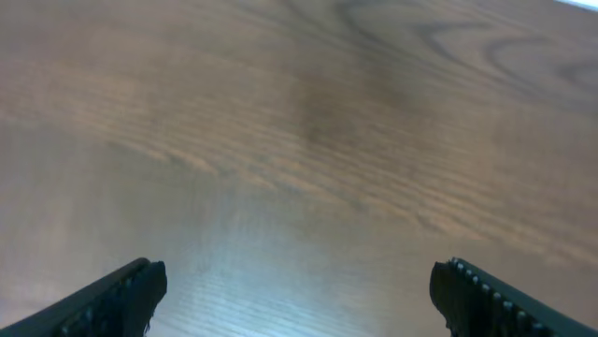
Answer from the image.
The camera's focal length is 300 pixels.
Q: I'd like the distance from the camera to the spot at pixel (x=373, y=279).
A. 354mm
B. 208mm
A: A
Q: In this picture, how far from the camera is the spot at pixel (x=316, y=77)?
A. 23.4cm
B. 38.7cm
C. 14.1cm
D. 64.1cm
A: B
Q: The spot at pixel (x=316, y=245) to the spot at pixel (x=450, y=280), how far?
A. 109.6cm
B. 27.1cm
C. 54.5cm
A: B
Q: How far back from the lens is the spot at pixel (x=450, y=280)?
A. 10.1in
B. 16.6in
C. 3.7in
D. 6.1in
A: C
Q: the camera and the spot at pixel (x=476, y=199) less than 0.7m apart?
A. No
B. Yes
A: B
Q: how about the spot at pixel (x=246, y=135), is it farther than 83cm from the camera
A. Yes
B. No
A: B
